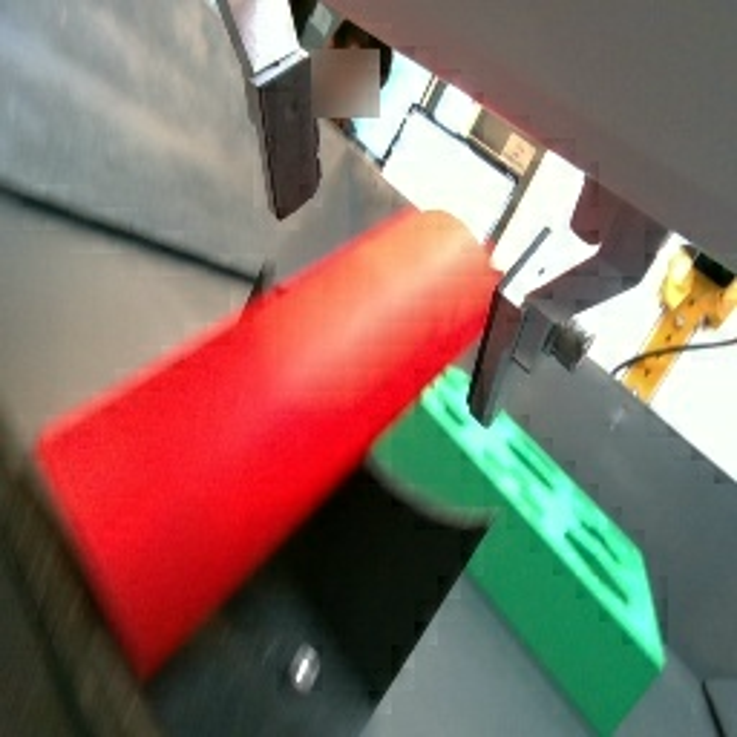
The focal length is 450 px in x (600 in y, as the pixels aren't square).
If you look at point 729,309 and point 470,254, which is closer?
point 470,254

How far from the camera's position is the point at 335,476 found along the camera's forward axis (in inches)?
4.97

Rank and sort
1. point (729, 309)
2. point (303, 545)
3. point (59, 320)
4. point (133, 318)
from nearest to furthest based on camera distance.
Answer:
1. point (303, 545)
2. point (59, 320)
3. point (133, 318)
4. point (729, 309)

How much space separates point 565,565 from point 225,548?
23.5 cm

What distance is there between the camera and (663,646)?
1.507ft

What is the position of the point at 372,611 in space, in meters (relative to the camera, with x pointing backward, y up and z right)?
(-0.163, -0.067, 0.005)

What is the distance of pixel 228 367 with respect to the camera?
113 millimetres

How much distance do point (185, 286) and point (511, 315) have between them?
0.28 meters

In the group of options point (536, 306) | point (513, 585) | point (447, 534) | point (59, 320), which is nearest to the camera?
point (536, 306)

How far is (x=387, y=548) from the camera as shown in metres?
0.16

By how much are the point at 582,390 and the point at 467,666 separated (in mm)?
382

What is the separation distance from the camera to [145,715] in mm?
85

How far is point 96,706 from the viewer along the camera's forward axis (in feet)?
0.26

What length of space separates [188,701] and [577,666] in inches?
9.20

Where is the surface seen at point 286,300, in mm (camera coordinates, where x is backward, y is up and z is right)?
(-133, 15, -22)

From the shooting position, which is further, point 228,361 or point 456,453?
point 456,453

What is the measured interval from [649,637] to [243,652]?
0.24m

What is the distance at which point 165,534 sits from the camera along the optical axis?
0.09m

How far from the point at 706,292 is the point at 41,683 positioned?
2.147 feet

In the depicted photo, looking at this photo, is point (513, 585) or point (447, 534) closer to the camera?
point (447, 534)

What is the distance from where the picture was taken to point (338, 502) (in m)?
0.17

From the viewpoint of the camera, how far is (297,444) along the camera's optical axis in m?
0.11

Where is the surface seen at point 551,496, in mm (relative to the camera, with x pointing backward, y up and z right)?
(-359, -77, 153)
